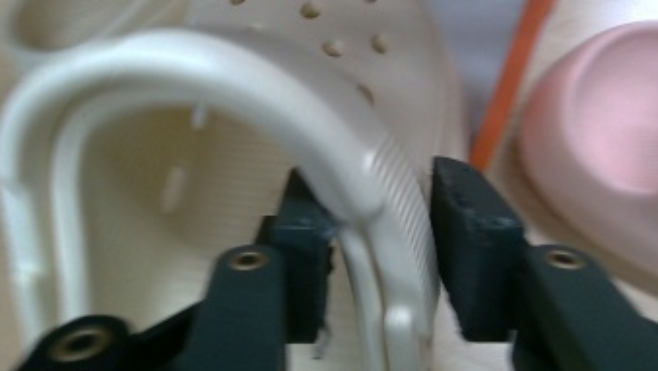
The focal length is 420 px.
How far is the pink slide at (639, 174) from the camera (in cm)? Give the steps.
Physical size ≈ 9.2 cm
Edge pixels: (639, 24), (639, 267)
Size in pixels = 267 - 24 = 243 px
Depth = focal length · physical size / size in pixels = 420 · 9.2 / 243 = 15.9 cm
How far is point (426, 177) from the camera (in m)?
0.101
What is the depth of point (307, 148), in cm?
7.6
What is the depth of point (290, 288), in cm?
7.6
